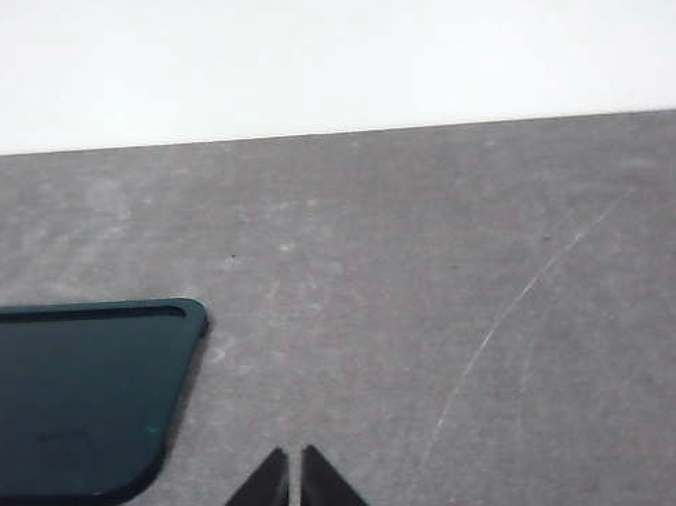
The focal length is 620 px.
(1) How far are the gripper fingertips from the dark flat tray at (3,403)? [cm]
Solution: approximately 26.4 cm
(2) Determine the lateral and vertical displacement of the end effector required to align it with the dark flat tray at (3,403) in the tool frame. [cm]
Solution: 15.5 cm to the left, then 9.1 cm down
